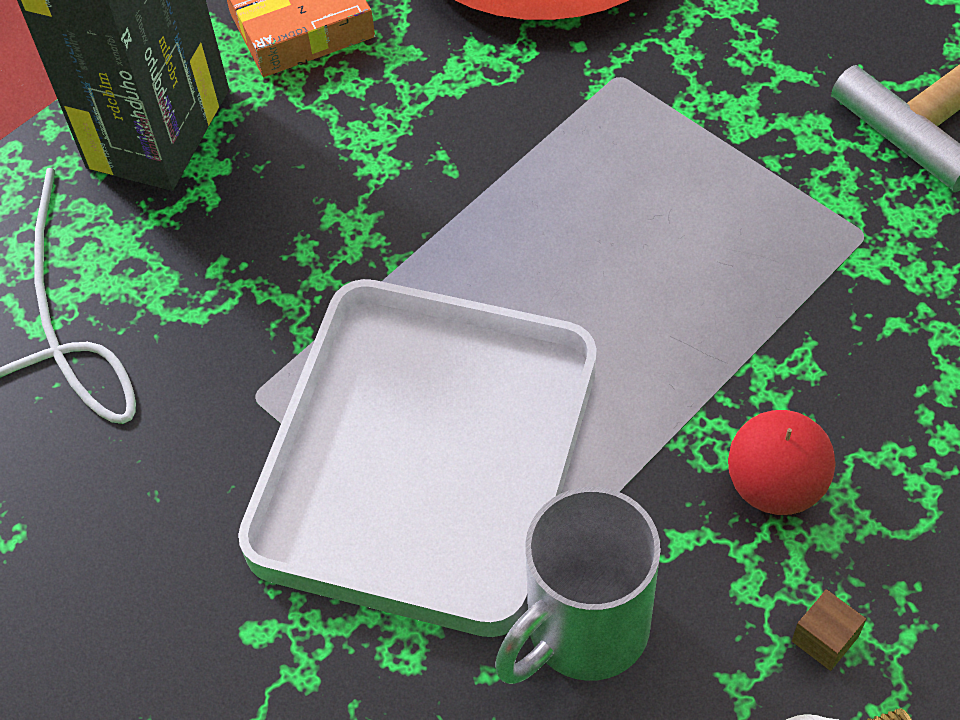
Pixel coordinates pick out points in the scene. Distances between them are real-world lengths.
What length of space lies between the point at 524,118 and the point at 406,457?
28.0 centimetres

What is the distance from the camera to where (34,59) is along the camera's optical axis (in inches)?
92.71

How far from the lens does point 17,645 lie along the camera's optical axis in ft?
2.942

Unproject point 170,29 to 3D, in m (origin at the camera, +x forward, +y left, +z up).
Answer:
(1.000, 0.199, 0.213)

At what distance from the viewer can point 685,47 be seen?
3.665ft

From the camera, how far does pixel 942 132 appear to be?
3.393 feet

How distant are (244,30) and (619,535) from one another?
48.9cm

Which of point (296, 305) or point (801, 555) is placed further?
point (296, 305)

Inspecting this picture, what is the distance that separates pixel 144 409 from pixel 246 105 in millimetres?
253

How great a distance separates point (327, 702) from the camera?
0.871 m

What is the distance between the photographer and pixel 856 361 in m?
0.973

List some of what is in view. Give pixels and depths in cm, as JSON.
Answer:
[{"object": "cube", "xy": [828, 629], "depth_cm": 85.2}, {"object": "mug", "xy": [587, 568], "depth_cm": 90.2}]

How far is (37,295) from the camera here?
102.1 centimetres

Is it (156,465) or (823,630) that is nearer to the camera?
(823,630)

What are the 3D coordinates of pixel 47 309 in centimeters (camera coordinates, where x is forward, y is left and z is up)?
(101.5, 28.3, 3.3)

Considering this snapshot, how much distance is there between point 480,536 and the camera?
91.6 centimetres

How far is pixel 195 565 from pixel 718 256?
0.389 meters

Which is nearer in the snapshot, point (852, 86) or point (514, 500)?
point (514, 500)
